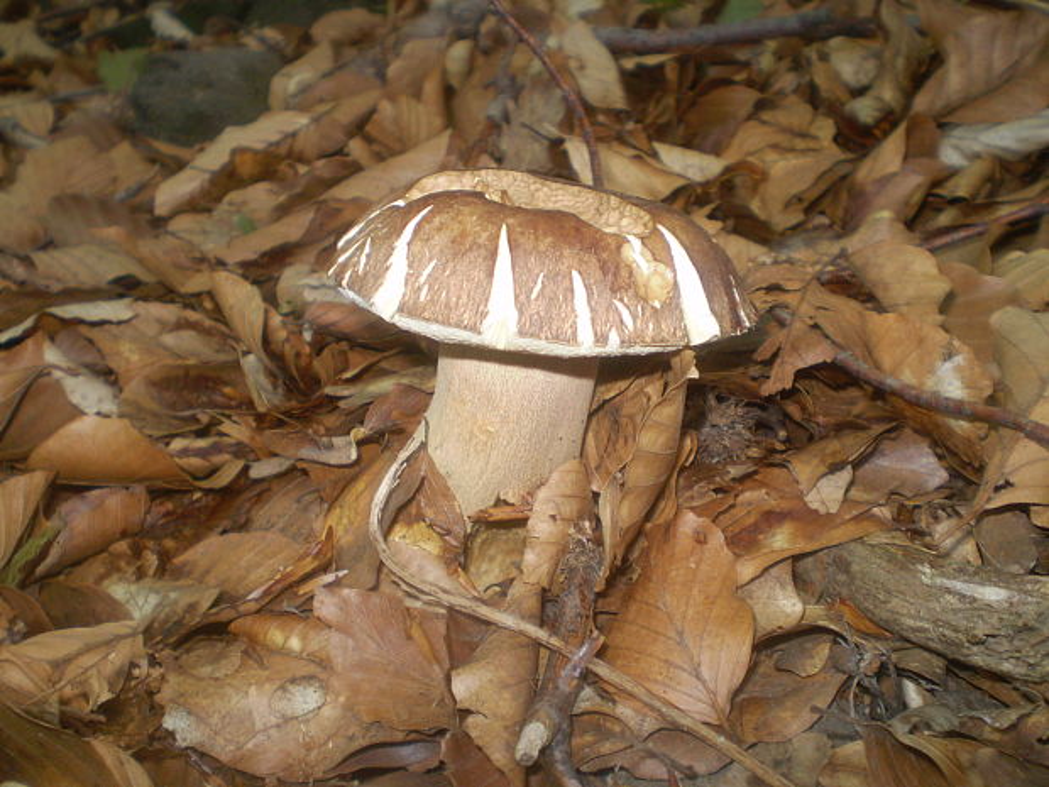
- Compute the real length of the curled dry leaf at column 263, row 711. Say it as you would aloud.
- eight centimetres
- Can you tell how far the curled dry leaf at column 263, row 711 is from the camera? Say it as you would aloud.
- twenty-eight centimetres
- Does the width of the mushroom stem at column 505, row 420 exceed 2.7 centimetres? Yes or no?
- yes
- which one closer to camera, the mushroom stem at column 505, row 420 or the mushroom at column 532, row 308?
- the mushroom
